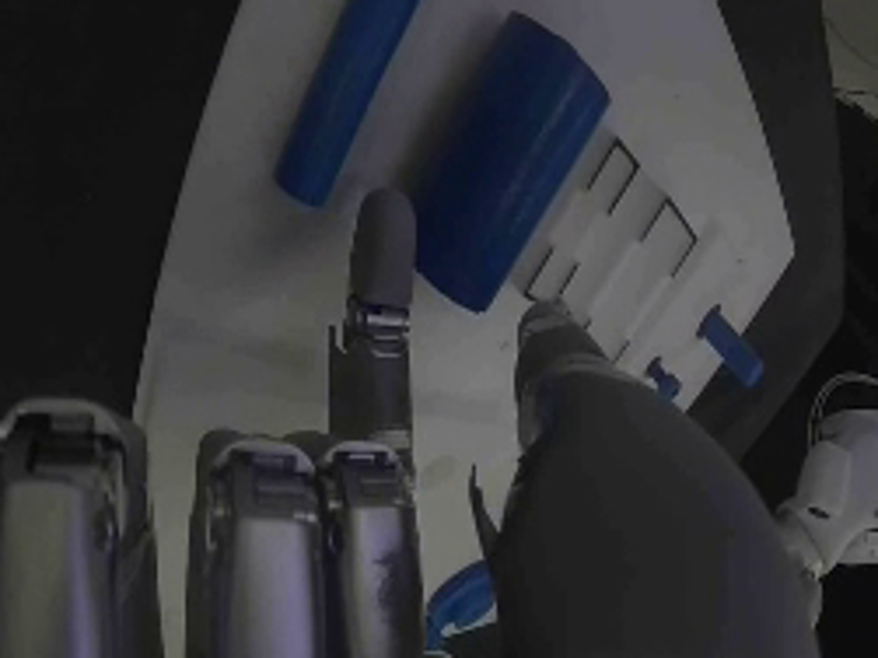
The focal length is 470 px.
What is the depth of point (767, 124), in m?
0.200
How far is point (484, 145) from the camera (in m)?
0.111
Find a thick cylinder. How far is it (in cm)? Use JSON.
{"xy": [505, 155], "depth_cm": 11.0}
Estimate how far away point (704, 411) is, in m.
0.390
